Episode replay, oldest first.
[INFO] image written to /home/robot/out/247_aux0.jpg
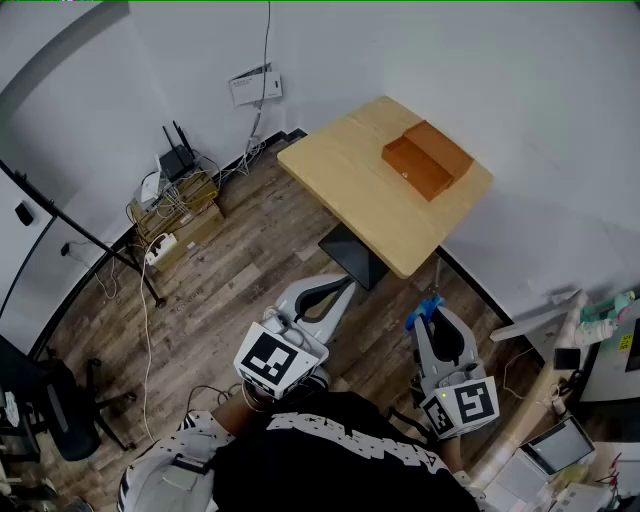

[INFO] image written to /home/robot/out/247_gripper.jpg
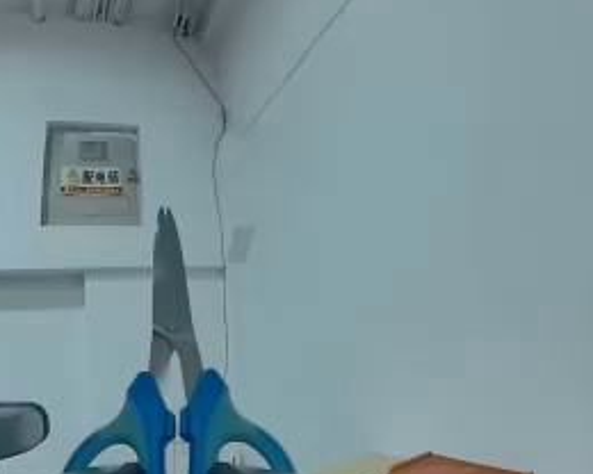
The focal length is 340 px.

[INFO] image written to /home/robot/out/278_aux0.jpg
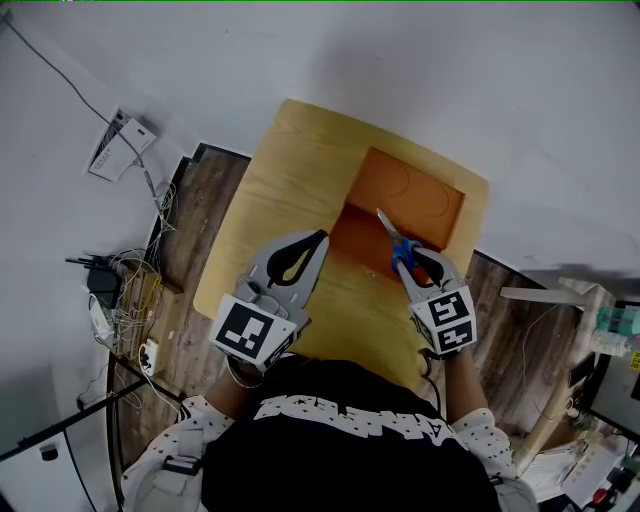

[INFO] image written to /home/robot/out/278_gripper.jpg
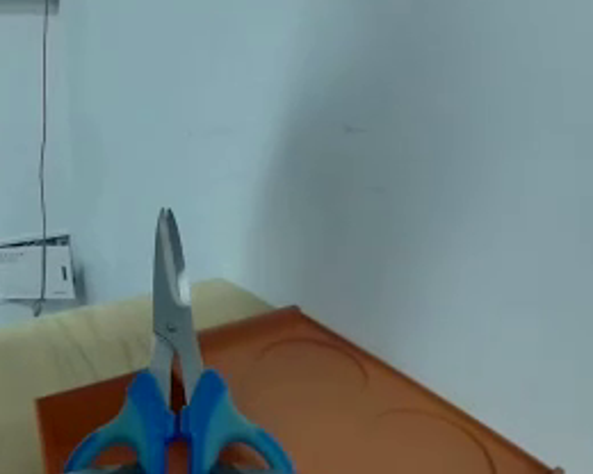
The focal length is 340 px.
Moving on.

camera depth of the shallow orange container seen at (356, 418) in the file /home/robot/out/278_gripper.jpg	21cm
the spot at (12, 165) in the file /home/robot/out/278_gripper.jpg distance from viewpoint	87cm
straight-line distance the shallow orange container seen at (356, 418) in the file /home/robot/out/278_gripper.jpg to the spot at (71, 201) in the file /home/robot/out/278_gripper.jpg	120cm
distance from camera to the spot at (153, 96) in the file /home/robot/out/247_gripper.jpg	176cm
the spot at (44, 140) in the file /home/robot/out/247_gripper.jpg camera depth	136cm
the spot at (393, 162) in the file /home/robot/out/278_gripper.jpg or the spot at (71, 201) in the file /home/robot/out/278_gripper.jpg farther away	The spot at (71, 201) in the file /home/robot/out/278_gripper.jpg
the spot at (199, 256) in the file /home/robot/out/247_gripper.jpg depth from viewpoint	159cm
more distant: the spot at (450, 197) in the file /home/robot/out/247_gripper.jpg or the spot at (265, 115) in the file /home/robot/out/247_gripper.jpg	The spot at (265, 115) in the file /home/robot/out/247_gripper.jpg
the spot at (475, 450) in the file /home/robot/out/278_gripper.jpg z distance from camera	19cm
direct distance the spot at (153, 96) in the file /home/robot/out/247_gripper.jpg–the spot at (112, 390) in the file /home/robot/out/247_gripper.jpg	156cm
